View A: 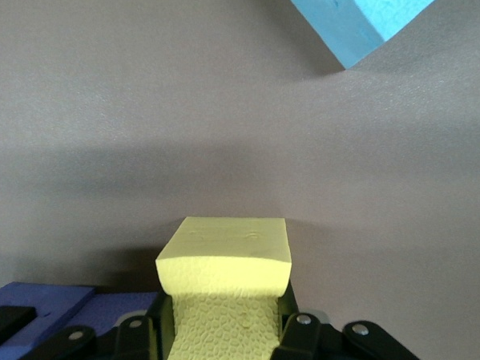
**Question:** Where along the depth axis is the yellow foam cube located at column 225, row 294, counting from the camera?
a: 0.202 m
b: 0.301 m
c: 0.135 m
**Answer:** c

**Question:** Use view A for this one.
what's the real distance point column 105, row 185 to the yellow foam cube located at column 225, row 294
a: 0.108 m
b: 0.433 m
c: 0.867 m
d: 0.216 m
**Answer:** a

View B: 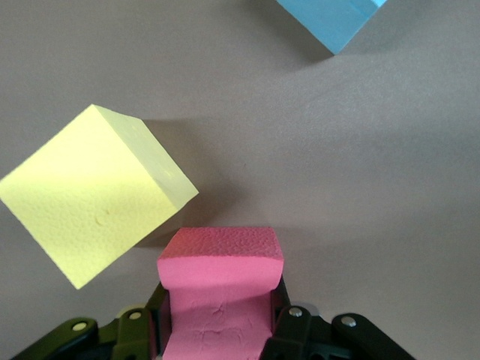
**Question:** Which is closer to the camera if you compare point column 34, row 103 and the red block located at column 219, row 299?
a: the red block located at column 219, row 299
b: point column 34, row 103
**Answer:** a

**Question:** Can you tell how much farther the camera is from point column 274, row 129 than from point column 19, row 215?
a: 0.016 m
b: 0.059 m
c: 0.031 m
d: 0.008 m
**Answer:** b

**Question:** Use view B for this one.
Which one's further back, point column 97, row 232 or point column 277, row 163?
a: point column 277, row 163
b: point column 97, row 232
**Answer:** a

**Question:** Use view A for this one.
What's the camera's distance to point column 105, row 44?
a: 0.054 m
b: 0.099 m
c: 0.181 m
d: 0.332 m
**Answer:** c

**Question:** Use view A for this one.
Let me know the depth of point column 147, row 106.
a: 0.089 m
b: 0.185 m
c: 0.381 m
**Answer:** b

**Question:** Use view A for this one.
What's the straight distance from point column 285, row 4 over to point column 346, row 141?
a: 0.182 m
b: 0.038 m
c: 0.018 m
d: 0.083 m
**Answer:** d

